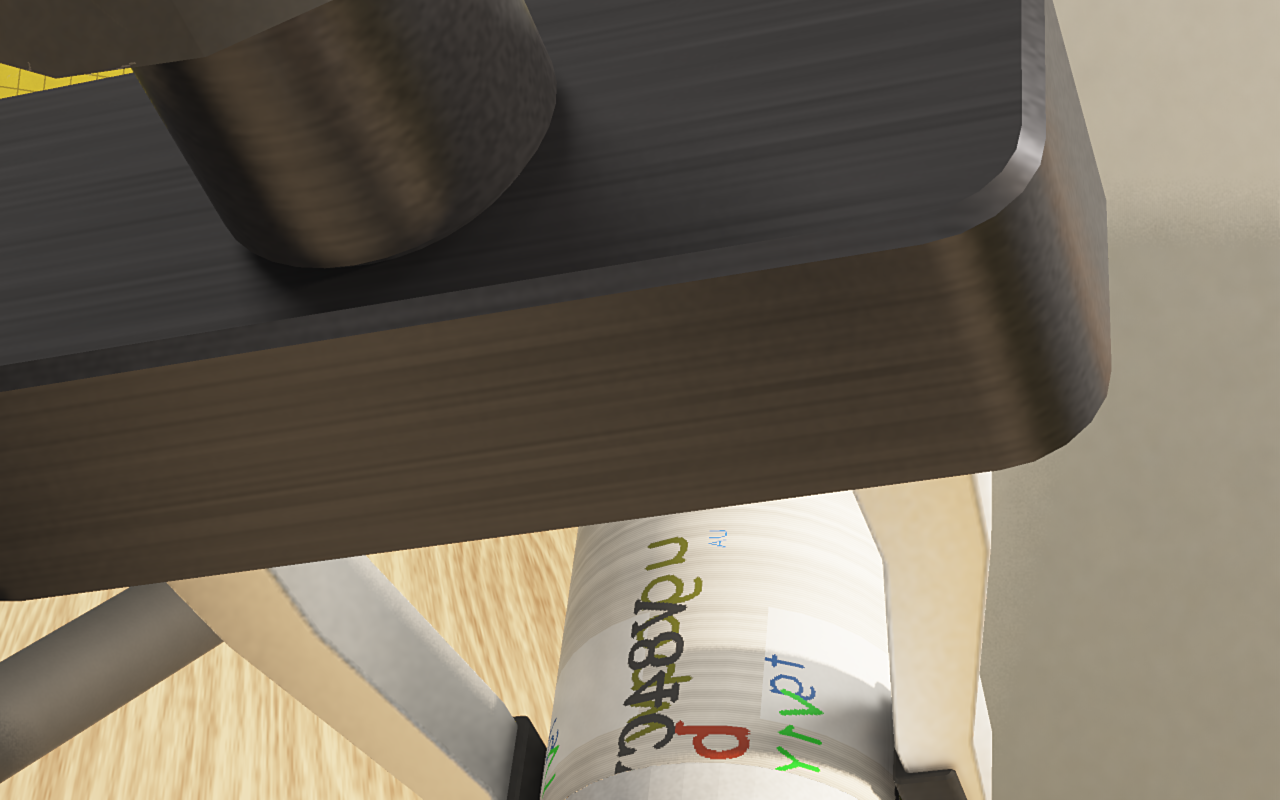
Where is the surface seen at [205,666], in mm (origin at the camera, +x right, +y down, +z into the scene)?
(-146, 89, 894)

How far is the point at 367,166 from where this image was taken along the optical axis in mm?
292

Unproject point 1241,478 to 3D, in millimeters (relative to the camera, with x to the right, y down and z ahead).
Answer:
(570, 74, 2528)

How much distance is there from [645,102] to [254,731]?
56.7cm

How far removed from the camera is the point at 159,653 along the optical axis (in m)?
0.59

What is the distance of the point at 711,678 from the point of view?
1.298 ft

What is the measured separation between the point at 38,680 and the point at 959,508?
279 mm

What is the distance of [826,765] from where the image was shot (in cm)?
38.9

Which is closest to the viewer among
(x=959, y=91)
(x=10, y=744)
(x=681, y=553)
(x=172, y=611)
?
(x=959, y=91)

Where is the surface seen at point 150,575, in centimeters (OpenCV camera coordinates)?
(-6.2, 2.2, 34.0)

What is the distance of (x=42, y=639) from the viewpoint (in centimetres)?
57.7

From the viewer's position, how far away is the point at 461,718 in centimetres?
40.4

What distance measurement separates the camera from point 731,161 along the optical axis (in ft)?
0.98

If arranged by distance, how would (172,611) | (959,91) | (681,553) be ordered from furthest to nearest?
1. (172,611)
2. (681,553)
3. (959,91)

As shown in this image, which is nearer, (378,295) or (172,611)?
(378,295)

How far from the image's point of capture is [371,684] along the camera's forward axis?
0.39 metres

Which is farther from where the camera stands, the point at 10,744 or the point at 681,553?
the point at 10,744

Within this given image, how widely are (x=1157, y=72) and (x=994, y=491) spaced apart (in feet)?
1.48

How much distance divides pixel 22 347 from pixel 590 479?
0.227ft

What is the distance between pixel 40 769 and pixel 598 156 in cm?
52.9

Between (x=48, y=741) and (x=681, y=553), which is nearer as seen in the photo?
(x=681, y=553)

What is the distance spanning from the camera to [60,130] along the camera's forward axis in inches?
13.53
